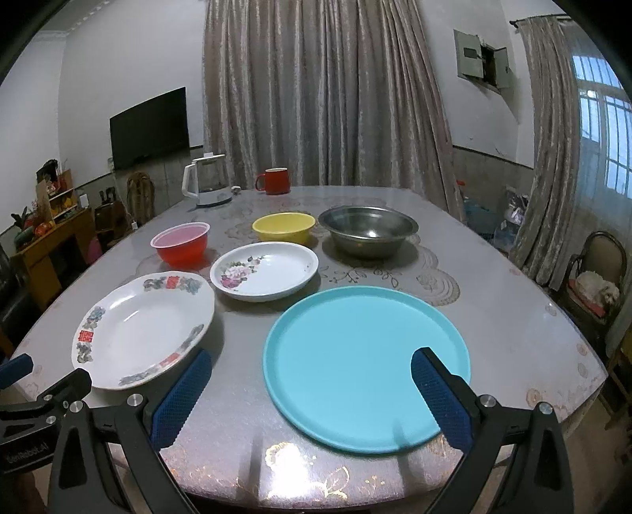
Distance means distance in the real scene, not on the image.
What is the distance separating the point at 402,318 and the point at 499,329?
0.463 feet

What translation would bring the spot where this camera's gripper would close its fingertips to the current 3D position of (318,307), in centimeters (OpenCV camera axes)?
(0.7, 0.0, 15.3)

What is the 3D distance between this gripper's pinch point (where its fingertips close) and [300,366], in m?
0.101

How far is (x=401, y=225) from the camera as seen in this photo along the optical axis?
416 millimetres

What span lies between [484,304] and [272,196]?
0.716m

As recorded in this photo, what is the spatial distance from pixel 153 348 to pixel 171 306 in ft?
0.220

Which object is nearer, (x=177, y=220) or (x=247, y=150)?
(x=177, y=220)

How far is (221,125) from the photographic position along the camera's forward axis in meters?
1.651

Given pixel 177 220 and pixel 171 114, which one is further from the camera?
pixel 171 114

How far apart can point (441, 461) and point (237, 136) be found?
222.6cm

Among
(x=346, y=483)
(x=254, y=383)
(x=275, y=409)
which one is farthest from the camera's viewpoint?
(x=254, y=383)

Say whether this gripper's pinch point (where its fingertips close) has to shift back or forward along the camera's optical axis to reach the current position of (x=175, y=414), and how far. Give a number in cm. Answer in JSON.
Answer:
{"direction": "back", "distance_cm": 6.2}

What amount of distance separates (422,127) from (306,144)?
37.09 inches

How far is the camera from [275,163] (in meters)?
1.833

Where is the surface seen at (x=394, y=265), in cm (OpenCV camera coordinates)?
(13.4, -1.7, 37.8)

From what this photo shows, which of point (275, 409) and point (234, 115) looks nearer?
point (275, 409)

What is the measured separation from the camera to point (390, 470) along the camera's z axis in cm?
12.8

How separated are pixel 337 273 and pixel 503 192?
106.77 inches

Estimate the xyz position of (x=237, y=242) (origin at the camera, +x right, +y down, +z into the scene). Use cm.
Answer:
(-14.7, -6.8, 47.5)

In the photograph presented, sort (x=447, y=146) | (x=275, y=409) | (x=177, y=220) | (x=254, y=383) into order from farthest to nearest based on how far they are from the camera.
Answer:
(x=447, y=146) → (x=177, y=220) → (x=254, y=383) → (x=275, y=409)

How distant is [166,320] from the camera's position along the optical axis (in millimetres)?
263

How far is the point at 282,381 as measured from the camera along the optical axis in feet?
0.663

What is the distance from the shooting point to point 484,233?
6.482ft

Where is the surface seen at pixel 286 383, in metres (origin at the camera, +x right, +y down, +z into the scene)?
(-0.022, 0.095, 0.201)

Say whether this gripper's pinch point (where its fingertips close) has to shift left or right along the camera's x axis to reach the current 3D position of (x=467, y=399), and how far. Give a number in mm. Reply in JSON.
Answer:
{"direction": "right", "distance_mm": 52}

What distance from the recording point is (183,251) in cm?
36.4

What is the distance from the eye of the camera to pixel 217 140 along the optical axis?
1.747 m
